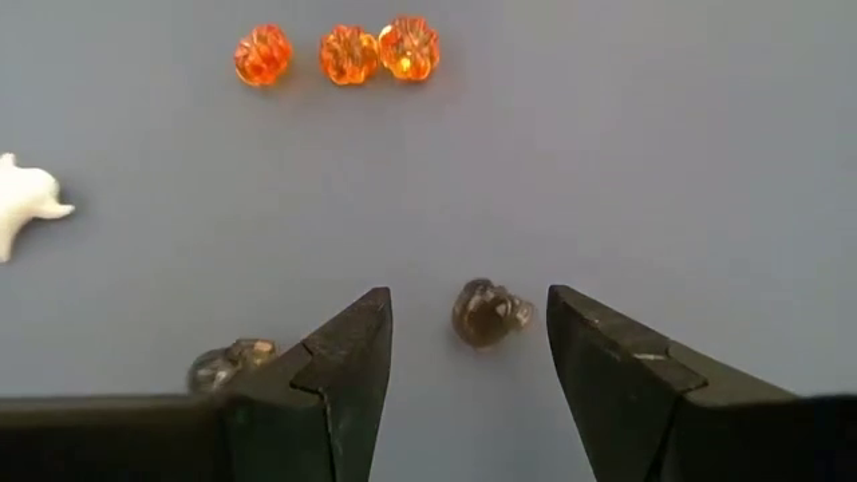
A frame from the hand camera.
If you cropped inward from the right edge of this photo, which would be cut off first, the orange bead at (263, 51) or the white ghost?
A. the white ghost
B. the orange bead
B
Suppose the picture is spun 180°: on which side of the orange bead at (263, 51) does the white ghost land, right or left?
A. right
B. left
A
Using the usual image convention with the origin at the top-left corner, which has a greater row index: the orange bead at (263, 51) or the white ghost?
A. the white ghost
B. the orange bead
A
